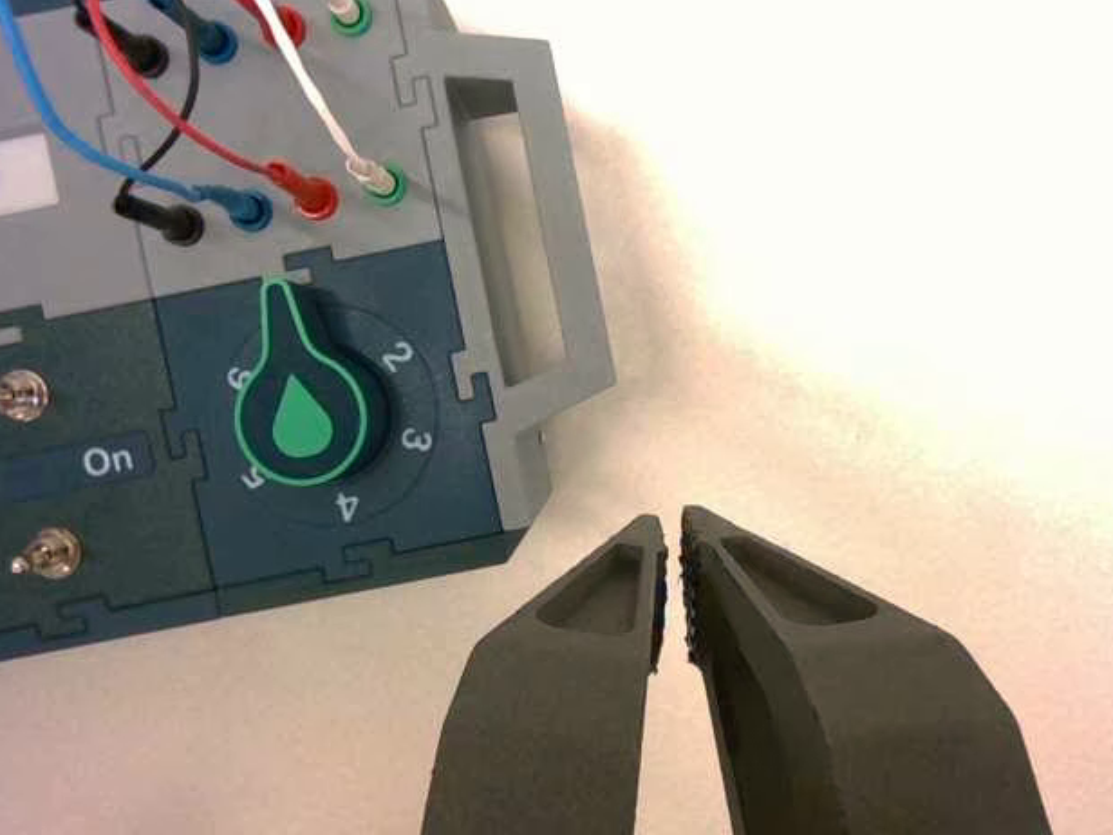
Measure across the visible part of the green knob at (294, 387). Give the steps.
Actual size ≈ 4.0 cm
Opposite edges: (237, 436), (337, 352)
Size in the image = √((337 − 237)² + (436 − 352)²) = 131 px
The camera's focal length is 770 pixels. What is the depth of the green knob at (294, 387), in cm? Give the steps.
Depth = focal length × actual size ÷ size in the image = 770 × 4.0 ÷ 131 = 23.5 cm
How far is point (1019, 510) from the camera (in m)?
0.345
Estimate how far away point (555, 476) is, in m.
0.342
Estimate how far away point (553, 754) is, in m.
0.070
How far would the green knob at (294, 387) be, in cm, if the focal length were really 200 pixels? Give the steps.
Depth = focal length × actual size ÷ size in the image = 200 × 4.0 ÷ 131 = 6.1 cm
